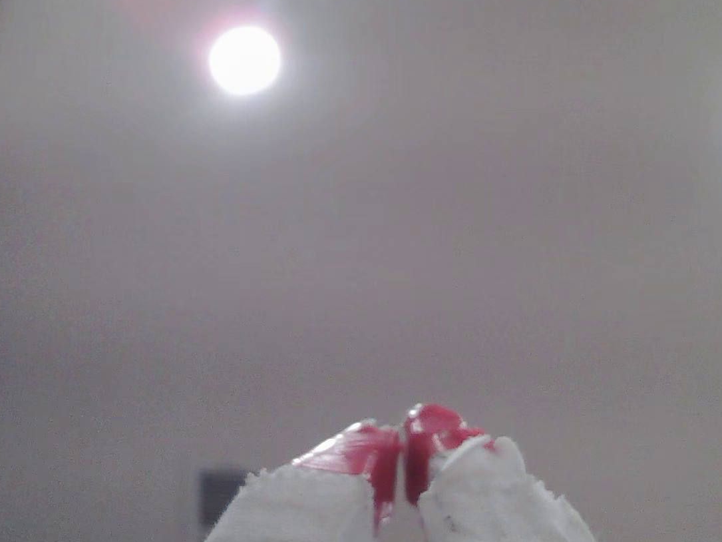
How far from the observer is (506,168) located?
3.016 ft

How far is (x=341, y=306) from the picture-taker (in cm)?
90.5

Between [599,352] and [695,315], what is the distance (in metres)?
0.135

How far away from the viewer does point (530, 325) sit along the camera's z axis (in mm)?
910

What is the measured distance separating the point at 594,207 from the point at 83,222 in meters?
0.590

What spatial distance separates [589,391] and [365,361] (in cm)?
26.1

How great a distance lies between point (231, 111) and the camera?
2.999 ft

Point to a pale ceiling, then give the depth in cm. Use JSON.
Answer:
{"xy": [495, 264], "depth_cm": 91.2}

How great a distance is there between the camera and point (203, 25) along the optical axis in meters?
0.918

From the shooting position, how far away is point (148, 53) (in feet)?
3.001

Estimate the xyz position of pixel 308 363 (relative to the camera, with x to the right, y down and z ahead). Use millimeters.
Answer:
(-57, 101, 900)

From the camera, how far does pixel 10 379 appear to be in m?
0.890

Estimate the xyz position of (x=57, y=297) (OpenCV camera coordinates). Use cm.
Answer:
(-34.9, 3.2, 89.7)

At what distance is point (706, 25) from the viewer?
0.938 m

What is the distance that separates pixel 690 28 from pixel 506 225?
36.9cm
